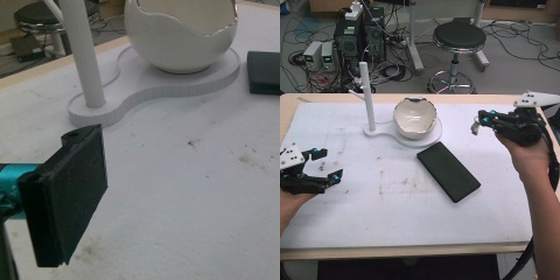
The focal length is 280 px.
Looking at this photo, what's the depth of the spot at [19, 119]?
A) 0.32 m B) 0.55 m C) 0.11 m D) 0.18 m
A)
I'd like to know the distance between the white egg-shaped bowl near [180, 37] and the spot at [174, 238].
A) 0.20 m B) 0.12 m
A)
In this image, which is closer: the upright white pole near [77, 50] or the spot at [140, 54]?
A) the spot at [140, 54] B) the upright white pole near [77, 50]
B)
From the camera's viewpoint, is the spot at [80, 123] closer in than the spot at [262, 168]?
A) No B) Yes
A)
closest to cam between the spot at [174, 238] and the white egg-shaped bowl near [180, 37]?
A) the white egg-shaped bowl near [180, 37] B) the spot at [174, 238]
B)
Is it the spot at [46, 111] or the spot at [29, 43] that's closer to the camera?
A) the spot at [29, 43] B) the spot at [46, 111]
B)
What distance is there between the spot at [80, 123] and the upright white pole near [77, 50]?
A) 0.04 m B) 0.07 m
B)
